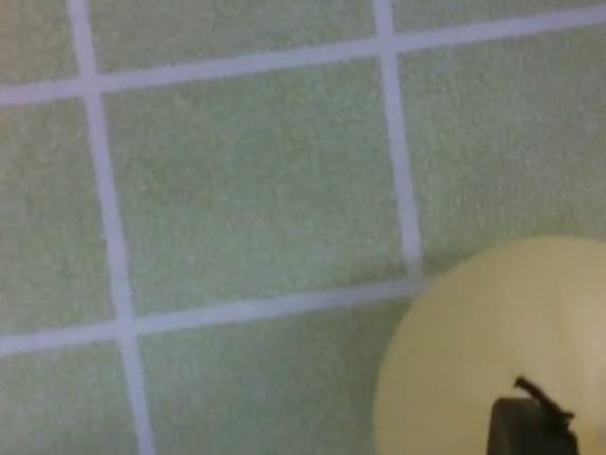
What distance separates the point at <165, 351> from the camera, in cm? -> 15.6 cm
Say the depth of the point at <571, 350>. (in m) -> 0.129 m
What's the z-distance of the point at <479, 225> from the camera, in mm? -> 156 mm
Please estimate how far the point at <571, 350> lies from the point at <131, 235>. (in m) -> 0.070 m
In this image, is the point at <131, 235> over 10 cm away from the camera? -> yes
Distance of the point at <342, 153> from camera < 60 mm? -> no
